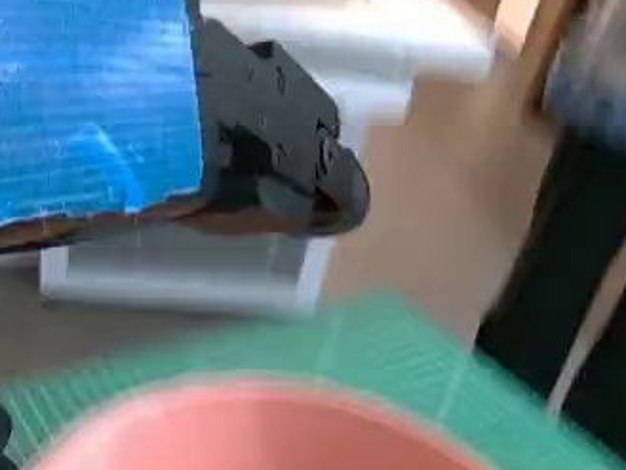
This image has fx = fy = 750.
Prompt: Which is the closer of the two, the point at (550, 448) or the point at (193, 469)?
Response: The point at (193, 469)

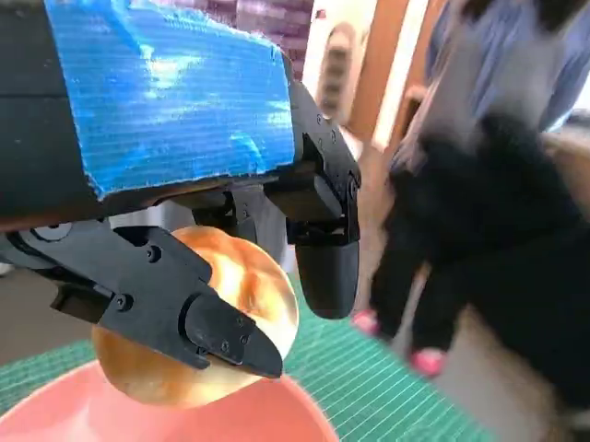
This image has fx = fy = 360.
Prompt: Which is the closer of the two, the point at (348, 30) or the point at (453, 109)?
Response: The point at (453, 109)

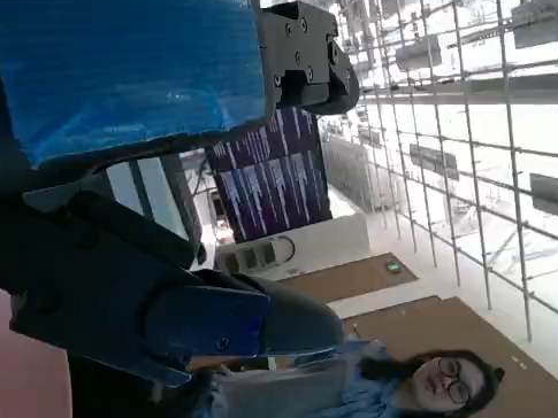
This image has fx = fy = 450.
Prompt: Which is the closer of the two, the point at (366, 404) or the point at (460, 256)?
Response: The point at (366, 404)

